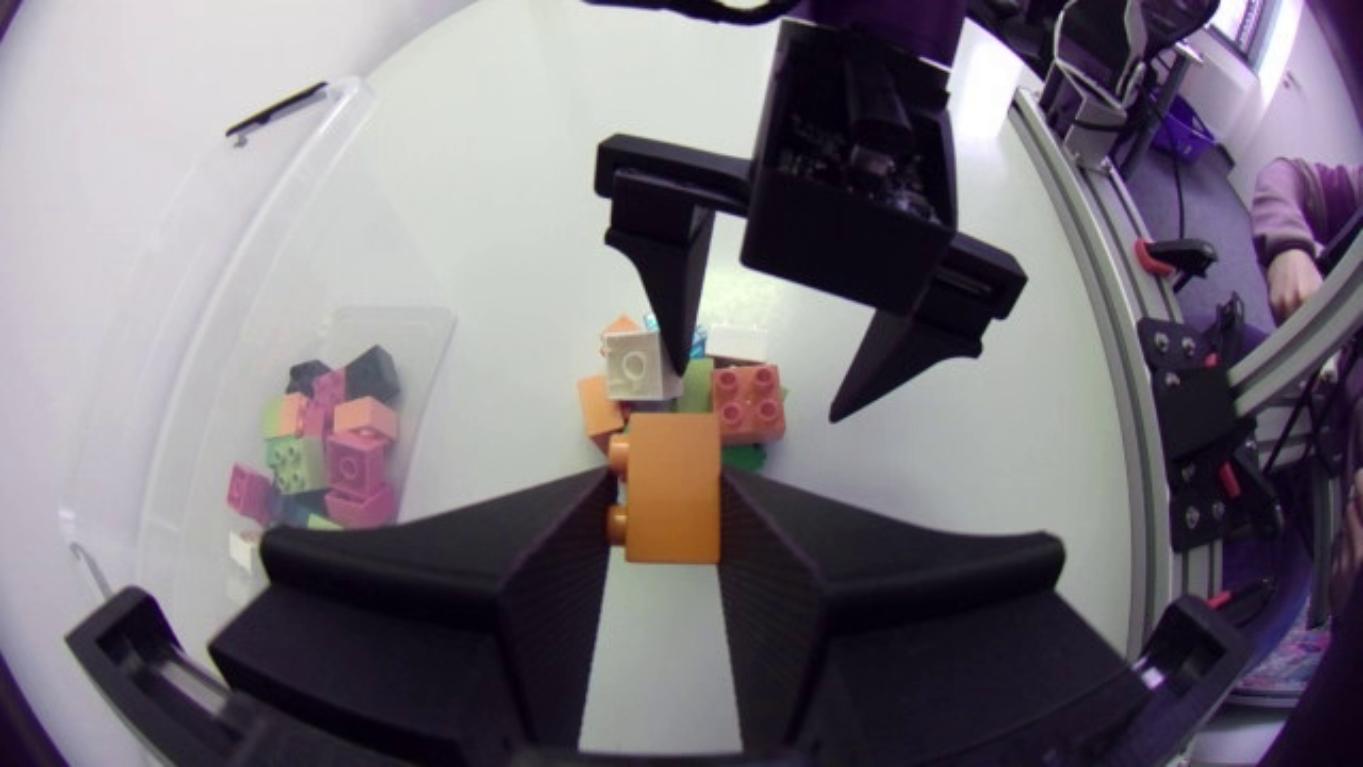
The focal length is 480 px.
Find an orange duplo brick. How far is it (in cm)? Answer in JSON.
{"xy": [665, 457], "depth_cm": 10.0}
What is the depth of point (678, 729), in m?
0.185
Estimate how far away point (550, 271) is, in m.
0.324
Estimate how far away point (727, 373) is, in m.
0.215
